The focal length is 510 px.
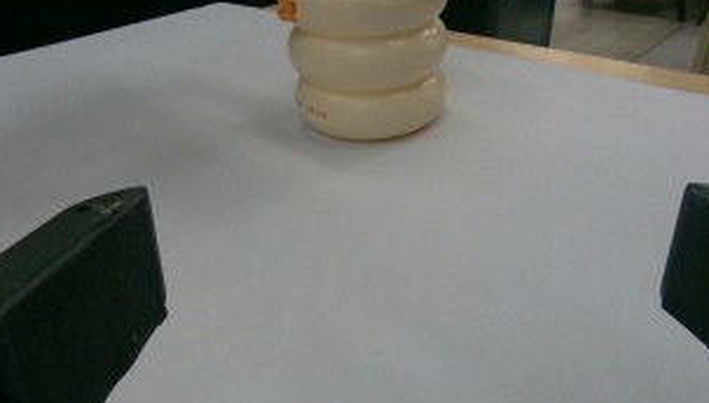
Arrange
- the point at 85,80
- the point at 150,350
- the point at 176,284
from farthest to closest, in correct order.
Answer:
the point at 85,80
the point at 176,284
the point at 150,350

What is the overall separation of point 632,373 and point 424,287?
0.272 ft

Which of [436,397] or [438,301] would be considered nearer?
[436,397]

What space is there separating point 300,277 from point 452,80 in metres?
0.251

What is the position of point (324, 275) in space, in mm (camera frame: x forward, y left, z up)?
(225, 13, -33)

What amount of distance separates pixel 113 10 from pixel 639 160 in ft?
2.789

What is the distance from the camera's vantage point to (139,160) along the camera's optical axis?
331mm

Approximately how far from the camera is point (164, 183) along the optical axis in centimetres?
30.4

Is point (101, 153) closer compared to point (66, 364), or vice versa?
point (66, 364)

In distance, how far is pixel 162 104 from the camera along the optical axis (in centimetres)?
41.2

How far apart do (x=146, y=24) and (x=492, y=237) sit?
56.9 centimetres

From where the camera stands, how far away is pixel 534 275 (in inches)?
8.40

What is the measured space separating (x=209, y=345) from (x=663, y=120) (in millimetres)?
308

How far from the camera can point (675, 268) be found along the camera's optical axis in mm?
90

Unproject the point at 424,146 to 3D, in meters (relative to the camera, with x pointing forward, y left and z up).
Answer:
(0.319, -0.044, 0.034)

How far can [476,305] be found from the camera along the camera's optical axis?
0.202 m

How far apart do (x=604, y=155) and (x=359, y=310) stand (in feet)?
0.603

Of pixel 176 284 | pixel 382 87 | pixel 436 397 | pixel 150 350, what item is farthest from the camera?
pixel 382 87

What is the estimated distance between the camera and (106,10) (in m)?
0.848

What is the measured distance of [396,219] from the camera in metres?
0.255

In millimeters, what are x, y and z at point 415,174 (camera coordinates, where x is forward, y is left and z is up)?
(291, -35, 15)

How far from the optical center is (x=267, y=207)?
0.274 metres

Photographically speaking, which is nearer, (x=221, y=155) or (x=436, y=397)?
(x=436, y=397)
